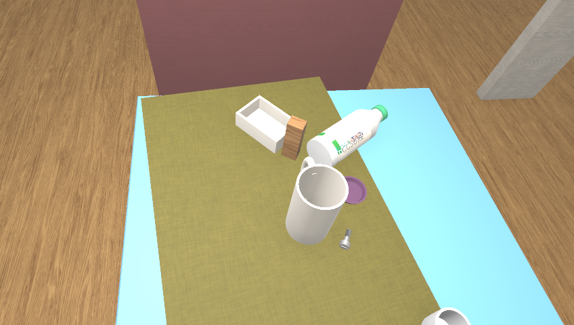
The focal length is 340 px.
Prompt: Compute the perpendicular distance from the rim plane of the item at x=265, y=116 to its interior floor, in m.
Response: 0.027 metres

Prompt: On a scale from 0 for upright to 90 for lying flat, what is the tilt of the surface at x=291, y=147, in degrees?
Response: 0 deg

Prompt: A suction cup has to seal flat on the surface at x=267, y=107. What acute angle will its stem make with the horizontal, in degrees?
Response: 1 deg

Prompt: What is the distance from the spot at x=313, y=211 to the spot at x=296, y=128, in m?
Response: 0.151 metres

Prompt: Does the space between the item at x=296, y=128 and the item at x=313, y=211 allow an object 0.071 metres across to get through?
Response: no

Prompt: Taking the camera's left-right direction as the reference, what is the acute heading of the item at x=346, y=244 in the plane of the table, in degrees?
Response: 69 deg

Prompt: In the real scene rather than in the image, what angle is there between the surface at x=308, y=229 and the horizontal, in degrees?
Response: 90 deg

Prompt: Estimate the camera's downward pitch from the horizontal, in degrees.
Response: 54 deg

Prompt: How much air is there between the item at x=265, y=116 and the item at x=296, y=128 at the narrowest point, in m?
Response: 0.004 metres

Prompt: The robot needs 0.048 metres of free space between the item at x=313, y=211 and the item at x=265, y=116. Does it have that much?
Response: yes

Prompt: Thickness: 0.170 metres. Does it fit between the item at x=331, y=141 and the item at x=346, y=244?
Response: no

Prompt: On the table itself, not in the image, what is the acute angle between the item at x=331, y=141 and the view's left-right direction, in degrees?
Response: 42 deg

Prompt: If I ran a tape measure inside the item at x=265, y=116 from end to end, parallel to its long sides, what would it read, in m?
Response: 0.082 metres

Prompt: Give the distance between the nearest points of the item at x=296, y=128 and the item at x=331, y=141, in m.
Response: 0.008 metres

